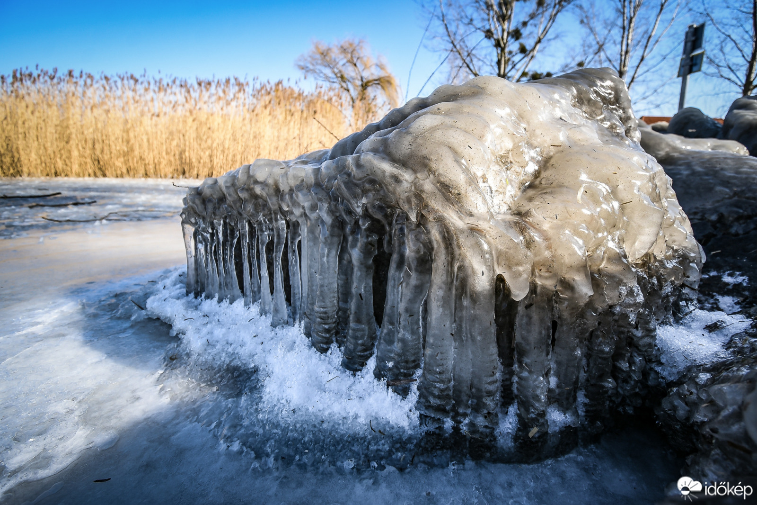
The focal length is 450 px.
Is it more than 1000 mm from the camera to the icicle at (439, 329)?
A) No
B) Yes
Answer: A)
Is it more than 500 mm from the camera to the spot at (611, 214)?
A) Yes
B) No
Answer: A)
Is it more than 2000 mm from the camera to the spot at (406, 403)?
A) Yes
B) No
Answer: B)
